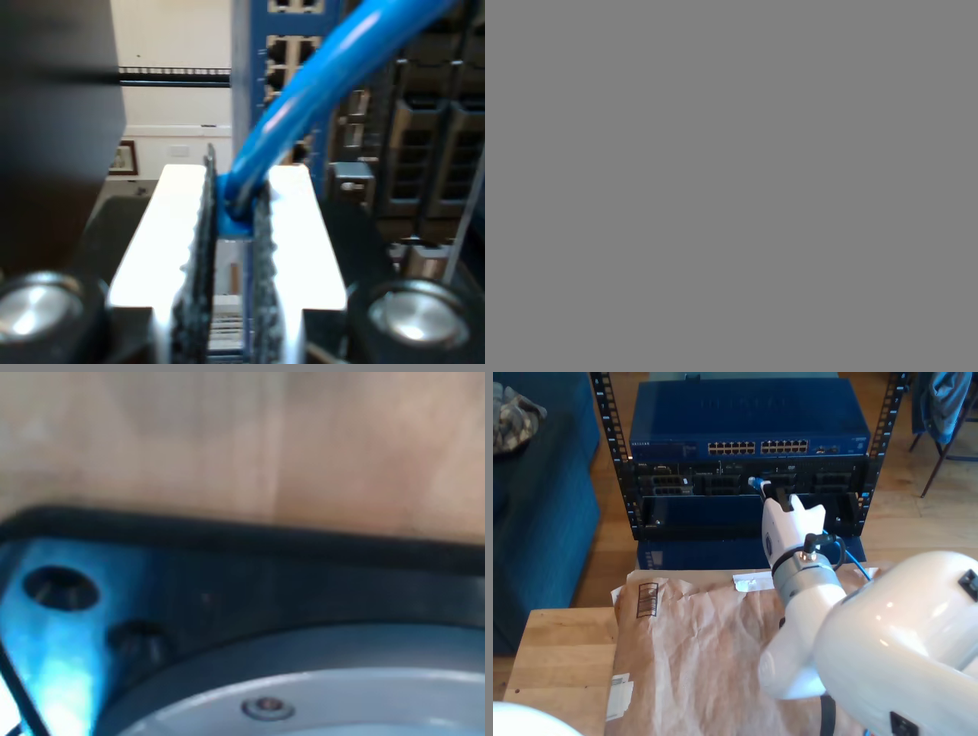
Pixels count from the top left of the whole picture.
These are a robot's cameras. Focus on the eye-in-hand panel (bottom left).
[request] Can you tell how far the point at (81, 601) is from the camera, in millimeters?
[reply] 144
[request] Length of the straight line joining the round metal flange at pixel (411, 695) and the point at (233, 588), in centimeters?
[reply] 3.3
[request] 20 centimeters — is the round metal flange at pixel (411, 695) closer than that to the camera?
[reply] yes
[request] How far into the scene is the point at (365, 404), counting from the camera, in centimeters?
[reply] 11.4
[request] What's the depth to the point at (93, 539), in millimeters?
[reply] 132
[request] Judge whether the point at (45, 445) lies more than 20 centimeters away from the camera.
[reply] no
